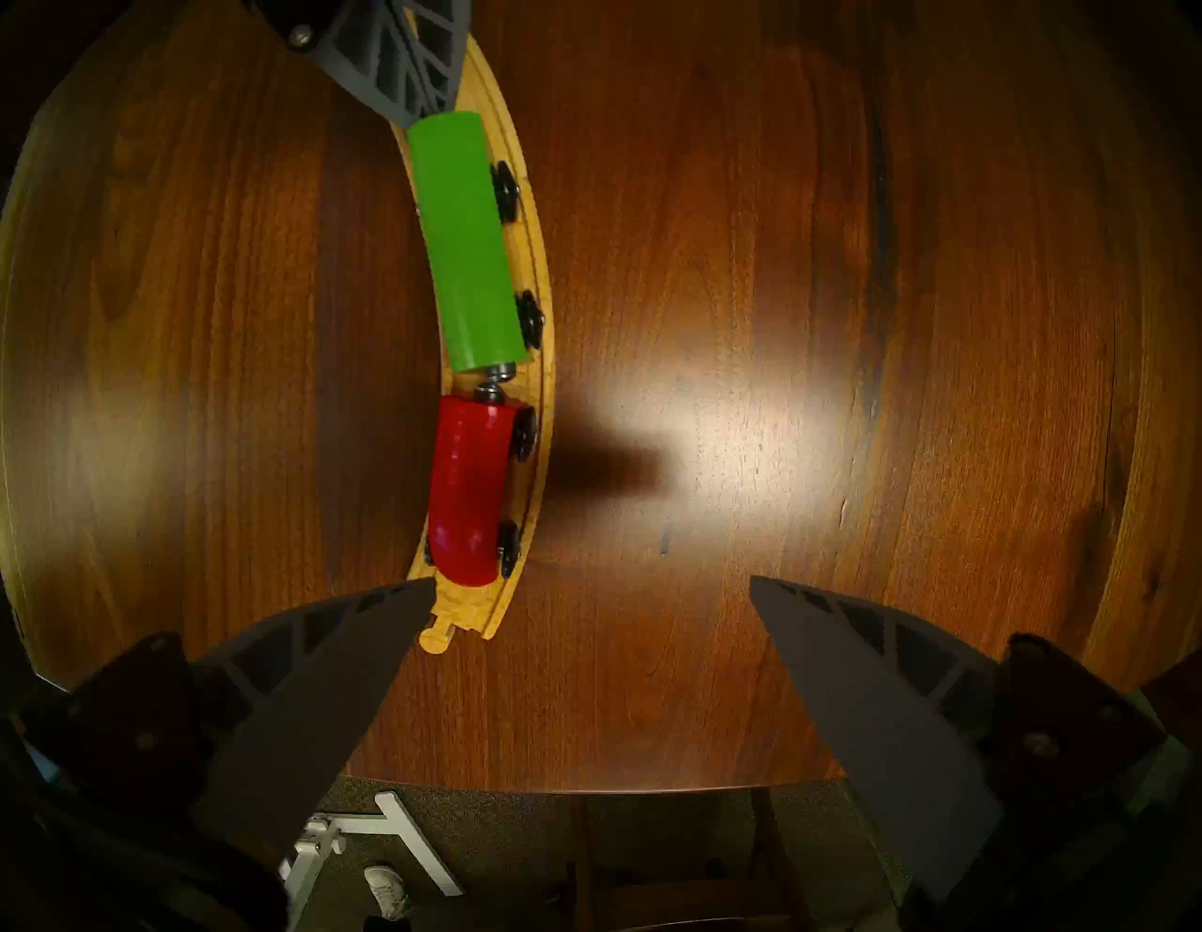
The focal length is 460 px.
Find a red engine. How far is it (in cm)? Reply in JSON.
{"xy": [467, 488], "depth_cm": 13.5}
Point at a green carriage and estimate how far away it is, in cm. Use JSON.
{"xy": [464, 239], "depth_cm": 11.9}
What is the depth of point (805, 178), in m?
0.161
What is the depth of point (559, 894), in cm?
118.2
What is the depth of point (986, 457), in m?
0.183
